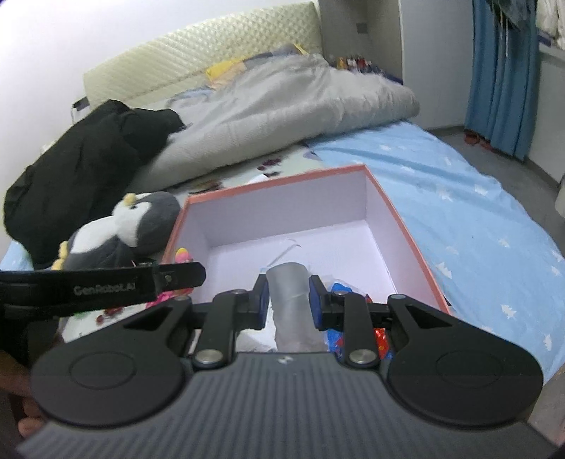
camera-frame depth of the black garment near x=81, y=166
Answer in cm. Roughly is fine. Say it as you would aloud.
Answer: fifty-four centimetres
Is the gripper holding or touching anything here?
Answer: A whitish, translucent item
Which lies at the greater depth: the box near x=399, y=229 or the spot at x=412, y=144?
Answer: the spot at x=412, y=144
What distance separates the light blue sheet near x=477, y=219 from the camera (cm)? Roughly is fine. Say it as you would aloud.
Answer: forty-two centimetres
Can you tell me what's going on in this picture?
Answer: A black gripper reaches into an open white box on a bed with a light blue sheet, with a dark garment and bunched-up bedding around it.
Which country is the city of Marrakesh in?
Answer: Marrakesh is in Morocco.
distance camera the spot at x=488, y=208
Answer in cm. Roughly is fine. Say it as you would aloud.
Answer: forty-three centimetres
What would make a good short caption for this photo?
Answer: Gripper at work over a box on a bed
